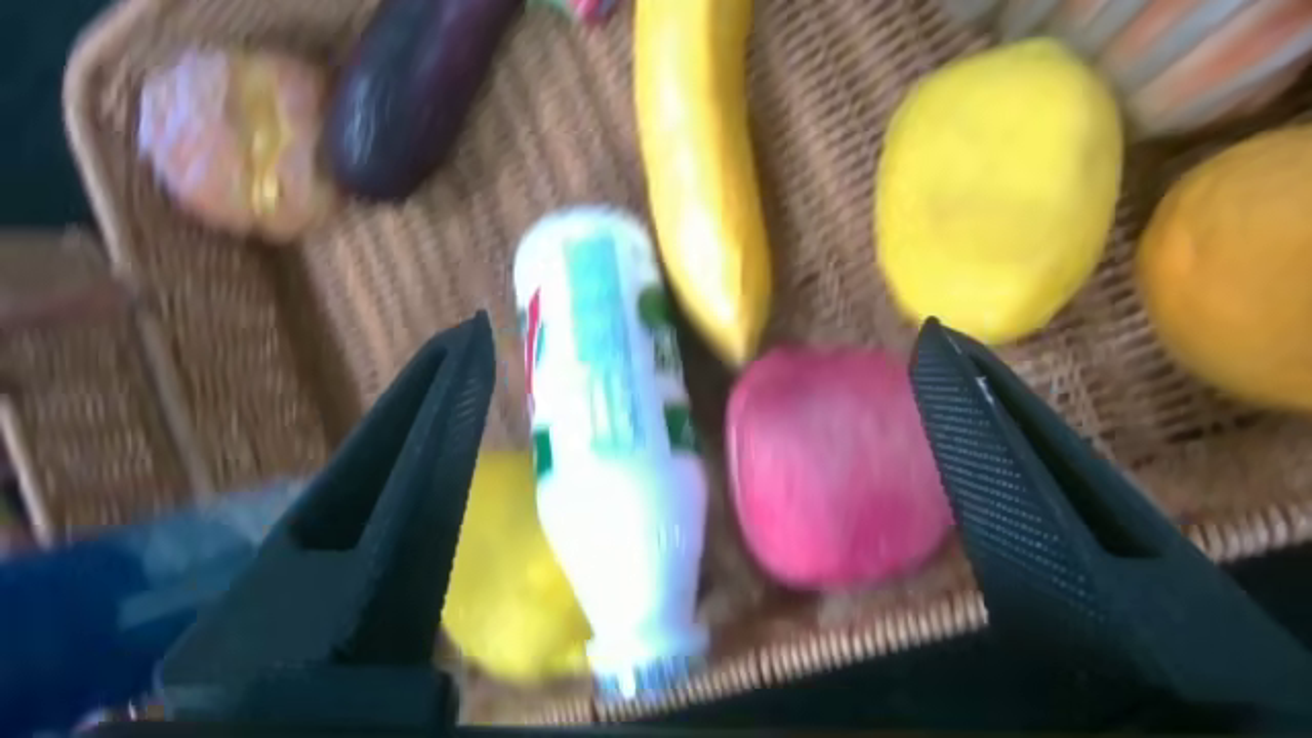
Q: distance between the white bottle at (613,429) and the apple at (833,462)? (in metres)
0.060 metres

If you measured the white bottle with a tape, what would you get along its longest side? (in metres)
0.147 metres

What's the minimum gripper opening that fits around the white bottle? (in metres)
0.048 metres

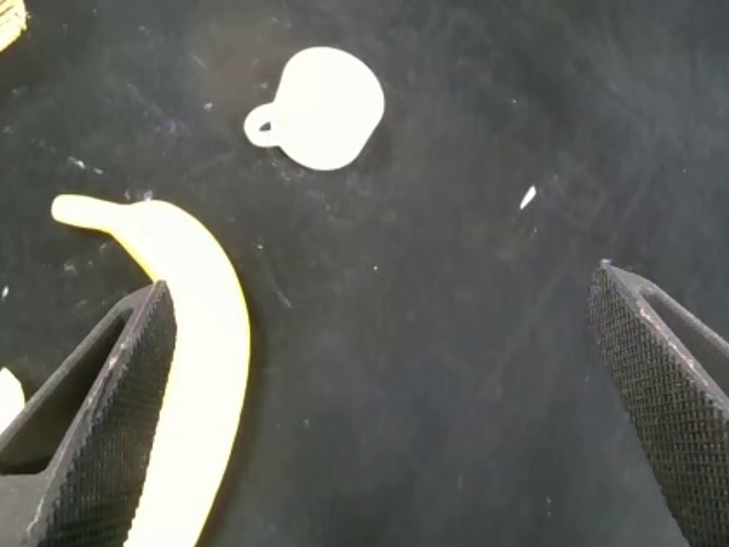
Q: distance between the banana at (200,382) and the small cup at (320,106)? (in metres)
0.152 metres

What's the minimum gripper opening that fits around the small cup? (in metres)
0.055 metres

